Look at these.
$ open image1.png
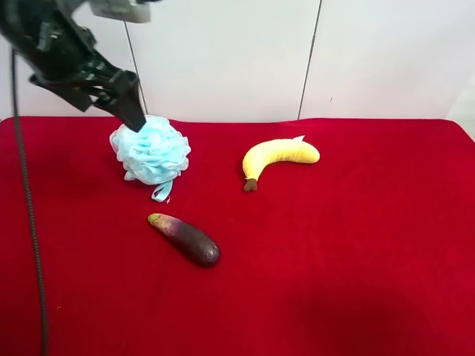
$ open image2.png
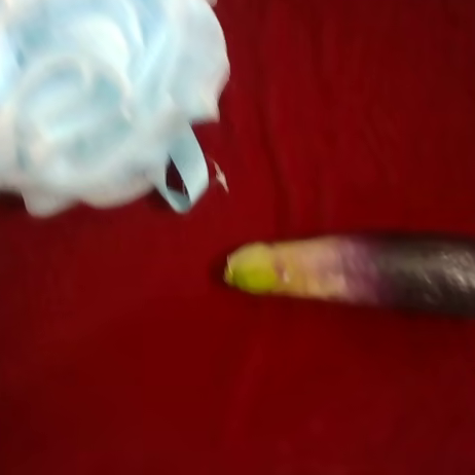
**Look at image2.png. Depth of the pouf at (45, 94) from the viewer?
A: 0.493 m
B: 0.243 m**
B

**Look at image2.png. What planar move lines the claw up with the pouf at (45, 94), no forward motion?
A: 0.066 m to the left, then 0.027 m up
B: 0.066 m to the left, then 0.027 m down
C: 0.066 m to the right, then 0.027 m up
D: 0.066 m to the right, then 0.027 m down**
A

